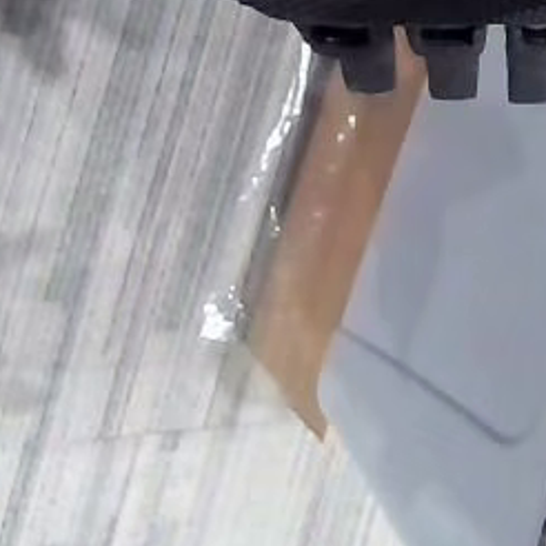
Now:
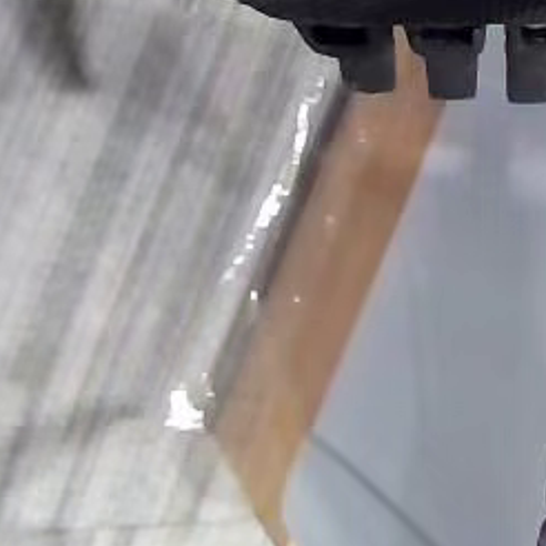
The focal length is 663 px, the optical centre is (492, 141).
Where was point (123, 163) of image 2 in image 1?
[130, 87]
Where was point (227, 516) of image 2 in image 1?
[266, 416]
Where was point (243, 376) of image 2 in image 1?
[267, 289]
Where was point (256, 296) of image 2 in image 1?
[275, 211]
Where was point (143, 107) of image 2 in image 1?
[146, 33]
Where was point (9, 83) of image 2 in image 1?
[11, 12]
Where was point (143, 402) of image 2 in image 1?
[176, 316]
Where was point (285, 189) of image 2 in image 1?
[294, 108]
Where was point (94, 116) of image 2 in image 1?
[99, 40]
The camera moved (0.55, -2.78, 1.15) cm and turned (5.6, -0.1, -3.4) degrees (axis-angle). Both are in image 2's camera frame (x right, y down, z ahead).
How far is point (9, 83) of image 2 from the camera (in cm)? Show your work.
In image 1: (11, 12)
Lens distortion: small
With the camera's turn undone = (11, 12) rotated by (-5.6, 0.1, 3.4) degrees = (27, 51)
Parallax in y = 51 - 83 = -32 px
Pixels from centre = 51 - 141 = -90 px
Depth = (focal length × move down - pixels from centre × move ahead) / parallax = (663 × (-2.78) - (-90) × 1.15) / (-32) = (-1843.14 - (-103.5)) / (-32) = -1739.64 / (-32) = 54.4 cm
